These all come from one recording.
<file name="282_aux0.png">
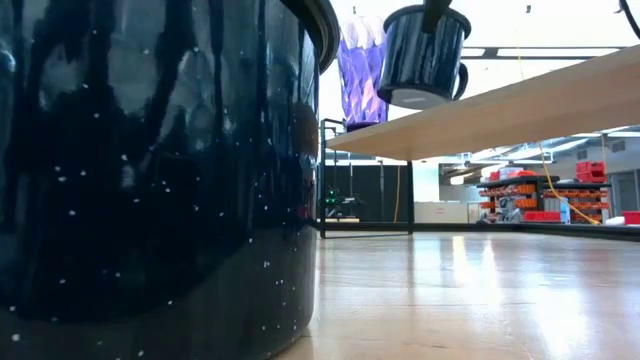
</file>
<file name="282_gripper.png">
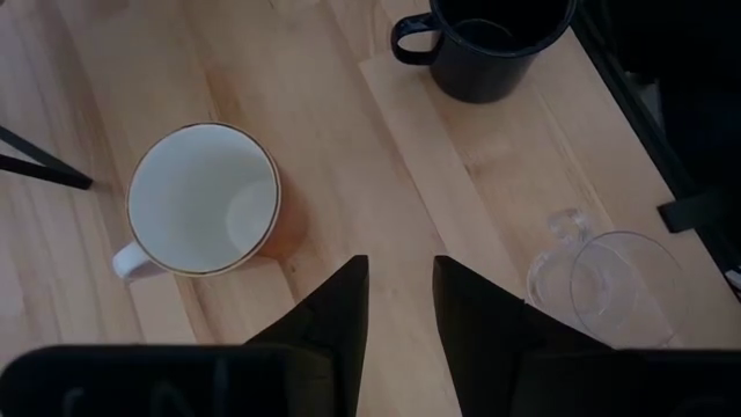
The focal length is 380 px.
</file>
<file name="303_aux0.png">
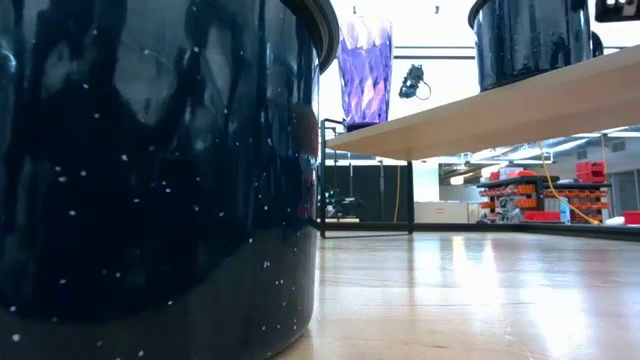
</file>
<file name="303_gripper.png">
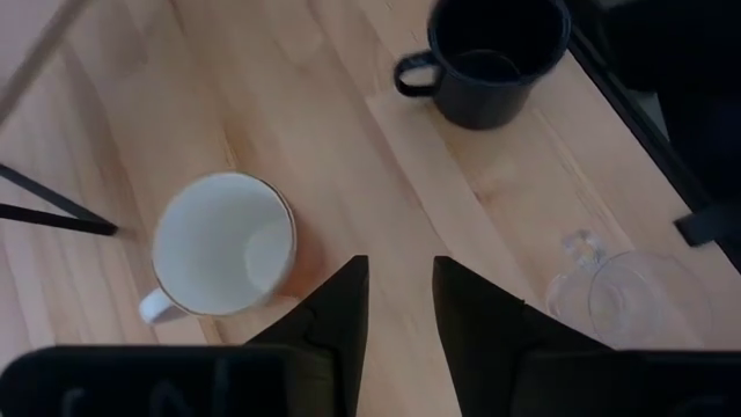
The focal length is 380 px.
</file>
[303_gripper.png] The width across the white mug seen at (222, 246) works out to 3.7 inches.
